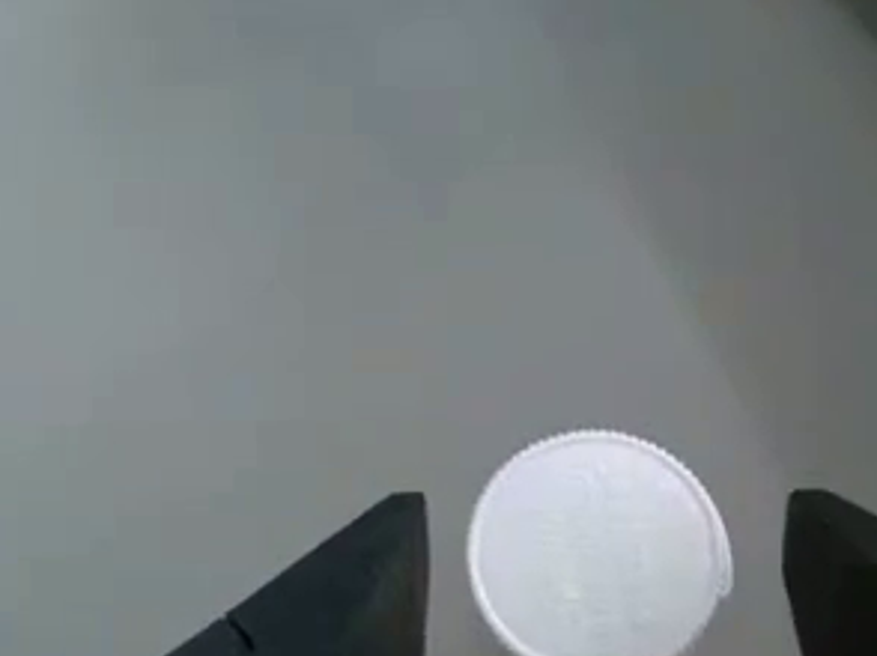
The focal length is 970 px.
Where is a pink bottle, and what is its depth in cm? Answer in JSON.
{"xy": [598, 579], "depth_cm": 9.6}
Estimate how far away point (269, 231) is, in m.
0.194
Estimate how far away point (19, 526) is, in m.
0.168
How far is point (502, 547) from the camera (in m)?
0.098
